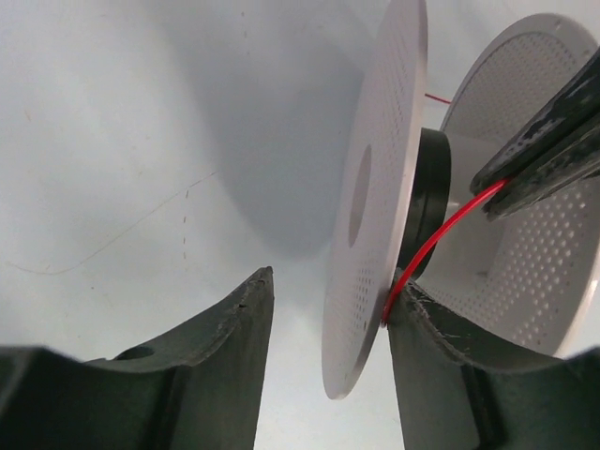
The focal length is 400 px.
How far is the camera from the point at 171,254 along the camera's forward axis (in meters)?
0.316

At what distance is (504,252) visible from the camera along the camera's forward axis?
164 millimetres

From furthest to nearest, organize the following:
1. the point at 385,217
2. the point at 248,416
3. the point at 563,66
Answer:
the point at 563,66 → the point at 385,217 → the point at 248,416

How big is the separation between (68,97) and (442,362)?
1.110ft

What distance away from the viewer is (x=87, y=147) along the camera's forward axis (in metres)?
0.316

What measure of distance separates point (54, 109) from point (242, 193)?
153 millimetres

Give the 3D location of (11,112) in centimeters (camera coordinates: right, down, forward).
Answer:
(-21.3, -8.3, 31.6)

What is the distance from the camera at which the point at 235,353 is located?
0.090 m

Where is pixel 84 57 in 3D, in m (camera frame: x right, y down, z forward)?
(-0.161, -0.126, 0.316)

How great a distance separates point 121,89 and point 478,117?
0.257m

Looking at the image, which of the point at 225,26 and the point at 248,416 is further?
the point at 225,26

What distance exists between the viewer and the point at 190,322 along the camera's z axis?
95mm

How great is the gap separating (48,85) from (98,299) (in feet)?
0.540

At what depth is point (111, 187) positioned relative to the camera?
316mm

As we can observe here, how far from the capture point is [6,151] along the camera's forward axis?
31.7 centimetres

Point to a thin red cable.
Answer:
(427, 246)

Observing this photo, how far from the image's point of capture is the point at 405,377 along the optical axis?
0.104 meters

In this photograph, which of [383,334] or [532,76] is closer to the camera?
[532,76]
